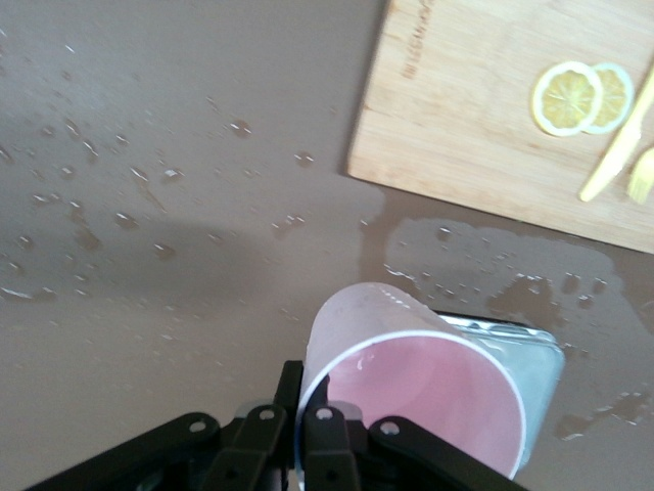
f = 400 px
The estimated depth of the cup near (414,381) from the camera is 19.0 cm.
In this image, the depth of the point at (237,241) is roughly 33.8 cm.
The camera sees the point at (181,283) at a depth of 34.0 cm.
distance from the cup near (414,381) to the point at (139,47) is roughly 29.7 cm
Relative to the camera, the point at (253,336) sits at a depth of 36.2 cm.
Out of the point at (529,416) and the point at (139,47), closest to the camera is the point at (139,47).
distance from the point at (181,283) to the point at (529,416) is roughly 35.2 cm
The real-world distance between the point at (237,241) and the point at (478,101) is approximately 23.3 cm.
